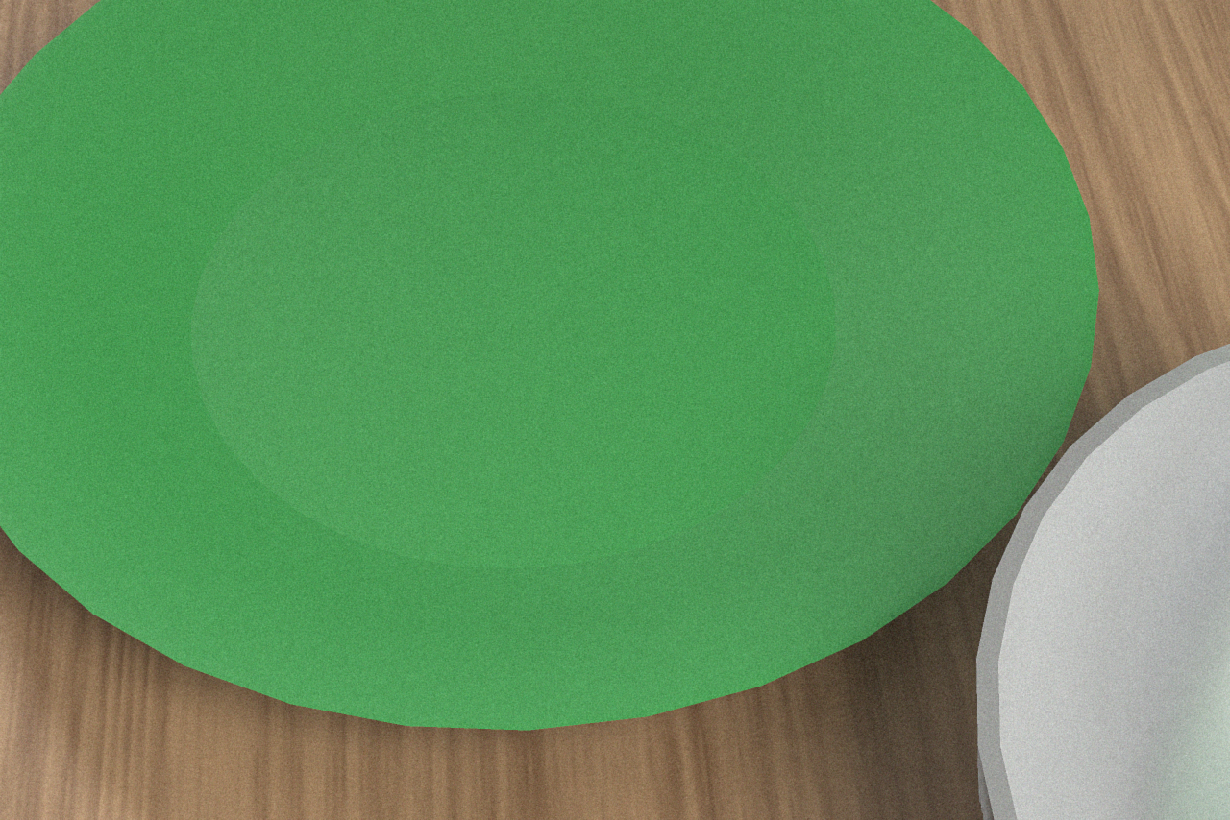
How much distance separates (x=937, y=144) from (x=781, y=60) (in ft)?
0.133

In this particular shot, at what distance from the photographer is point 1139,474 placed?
35.9cm

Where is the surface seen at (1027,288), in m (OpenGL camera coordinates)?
(0.075, 0.022, -0.422)

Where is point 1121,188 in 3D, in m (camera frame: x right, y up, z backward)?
(0.102, 0.044, -0.467)

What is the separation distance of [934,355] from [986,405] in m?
0.020

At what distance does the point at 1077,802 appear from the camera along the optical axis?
352mm

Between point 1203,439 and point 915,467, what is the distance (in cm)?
5.5

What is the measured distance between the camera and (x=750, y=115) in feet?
1.541

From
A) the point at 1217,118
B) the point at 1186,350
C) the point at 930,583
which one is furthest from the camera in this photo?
the point at 1217,118

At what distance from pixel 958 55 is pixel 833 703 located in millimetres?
142

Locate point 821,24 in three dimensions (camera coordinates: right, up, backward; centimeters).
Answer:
(4.2, 7.8, -47.2)

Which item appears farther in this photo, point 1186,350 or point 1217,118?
point 1217,118

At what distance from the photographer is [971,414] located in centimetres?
40.7

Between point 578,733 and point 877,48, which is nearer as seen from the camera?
point 578,733

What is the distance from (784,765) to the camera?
1.246 feet

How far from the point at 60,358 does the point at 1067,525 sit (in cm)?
18.3

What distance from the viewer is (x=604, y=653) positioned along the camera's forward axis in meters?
0.374

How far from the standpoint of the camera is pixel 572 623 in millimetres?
384

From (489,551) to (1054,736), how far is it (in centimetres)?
10.5

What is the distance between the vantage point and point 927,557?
1.244ft

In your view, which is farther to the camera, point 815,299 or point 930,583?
point 815,299

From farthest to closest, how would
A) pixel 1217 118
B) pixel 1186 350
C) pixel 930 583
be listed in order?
1. pixel 1217 118
2. pixel 1186 350
3. pixel 930 583

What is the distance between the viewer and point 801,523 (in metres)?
0.400
